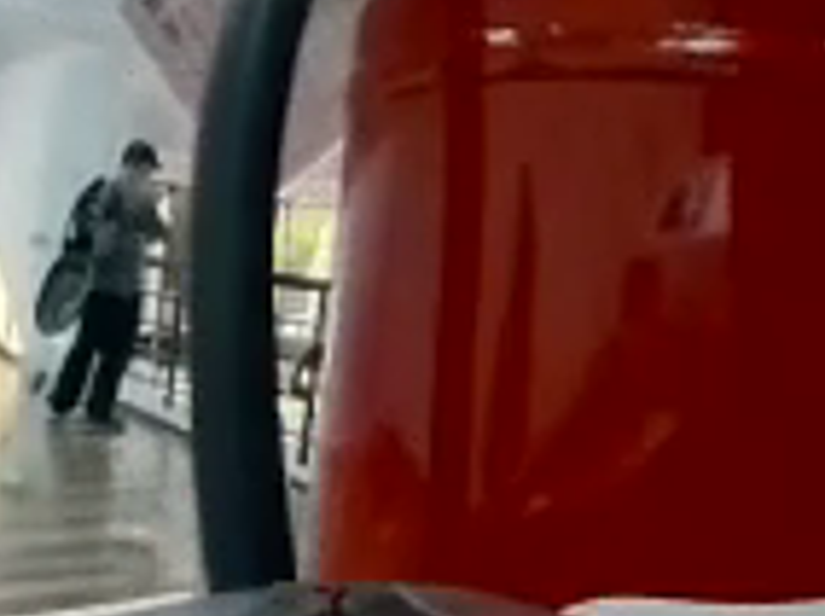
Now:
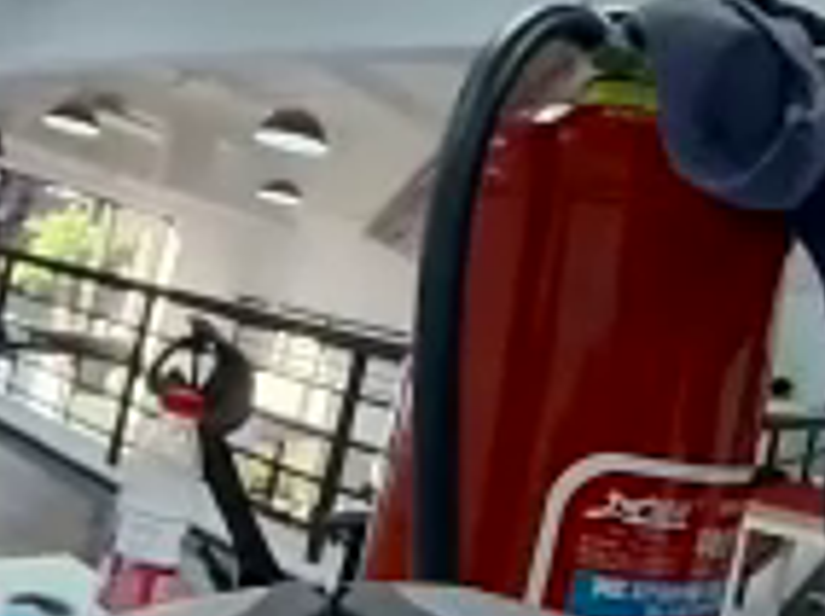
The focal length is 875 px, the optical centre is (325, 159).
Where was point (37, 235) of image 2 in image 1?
hidden
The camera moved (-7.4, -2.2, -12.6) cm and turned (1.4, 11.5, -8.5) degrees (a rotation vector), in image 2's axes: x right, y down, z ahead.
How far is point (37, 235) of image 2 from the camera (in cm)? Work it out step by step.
Same point in image 1: hidden, so can't triangulate
Estimated depth: about 494.9 cm
